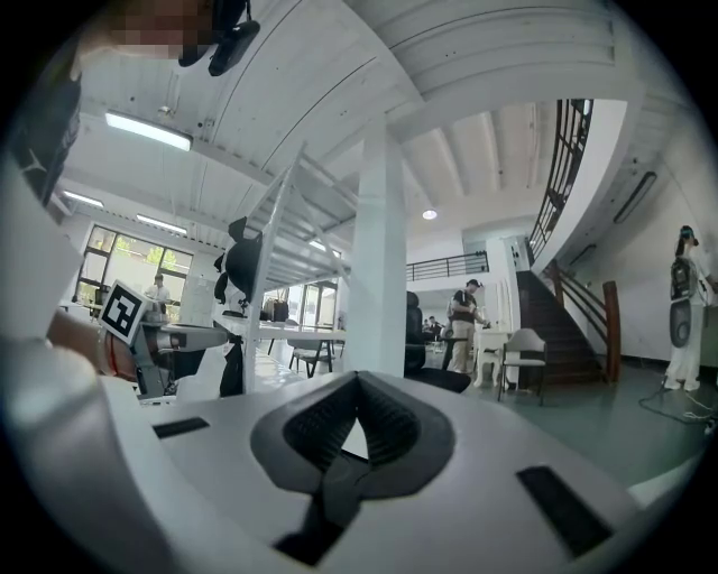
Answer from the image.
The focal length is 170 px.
Q: What's the camera depth reading for the point at 218,192? Measure in meters.
A: 1.97 metres, roughly.
Q: Is the point at 315,188 less than 0.38 metres out from the lens? (yes/no)
A: no
Q: How much farther from the viewer is the point at 315,212 than the point at 258,268? Measure in meters.
A: Something like 0.60 metres.
